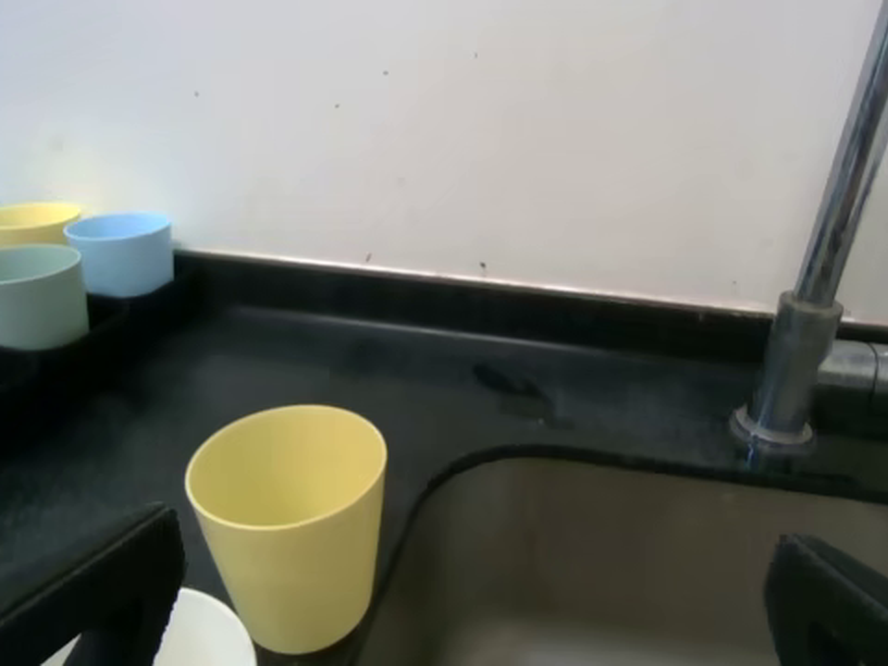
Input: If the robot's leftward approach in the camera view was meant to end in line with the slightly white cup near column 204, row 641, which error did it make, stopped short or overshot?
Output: stopped short
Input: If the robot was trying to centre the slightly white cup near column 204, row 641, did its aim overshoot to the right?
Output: yes
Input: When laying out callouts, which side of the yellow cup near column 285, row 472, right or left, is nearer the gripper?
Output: right
